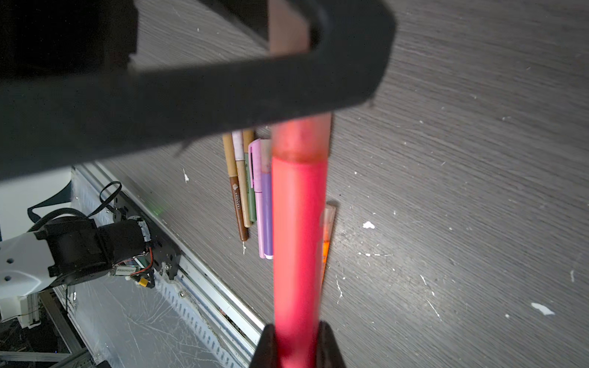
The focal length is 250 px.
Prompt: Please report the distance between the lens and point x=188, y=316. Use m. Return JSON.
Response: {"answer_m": 0.430}

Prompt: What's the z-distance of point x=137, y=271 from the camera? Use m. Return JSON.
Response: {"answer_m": 0.438}

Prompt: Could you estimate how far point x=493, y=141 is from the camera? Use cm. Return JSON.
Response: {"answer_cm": 18.3}

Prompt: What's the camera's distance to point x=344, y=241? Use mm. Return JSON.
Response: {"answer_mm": 260}

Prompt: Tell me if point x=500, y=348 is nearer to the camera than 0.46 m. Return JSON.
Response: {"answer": true}

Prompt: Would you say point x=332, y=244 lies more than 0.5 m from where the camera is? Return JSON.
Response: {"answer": false}

